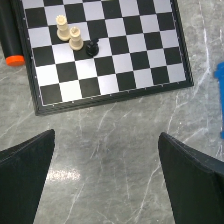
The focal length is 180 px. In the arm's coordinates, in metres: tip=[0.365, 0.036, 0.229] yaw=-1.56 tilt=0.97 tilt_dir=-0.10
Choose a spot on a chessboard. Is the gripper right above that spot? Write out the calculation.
Chessboard: pixel (99, 51)
Spot straight below the gripper: (93, 130)
Offset right in the picture ~ 0.009 m
Offset up in the picture ~ 0.150 m
Picture right, in the arm's axes = (cos(yaw), sin(yaw)) = (cos(-1.56), sin(-1.56)) = (0.011, -1.000)
Picture up, in the arm's axes = (-sin(yaw), cos(yaw)) = (1.000, 0.011)
Move = offset right * picture right + offset up * picture up = 0.009 * (0.011, -1.000) + 0.150 * (1.000, 0.011) = (0.150, -0.007) m
Goal = tip + move = (0.365, 0.036) + (0.150, -0.007) = (0.515, 0.029) m
Distance to move = sqrt(0.150**2 + (-0.007)**2) = 0.150 m
Lined up (within 0.02 m)? 0.150 >= 0.02, so no
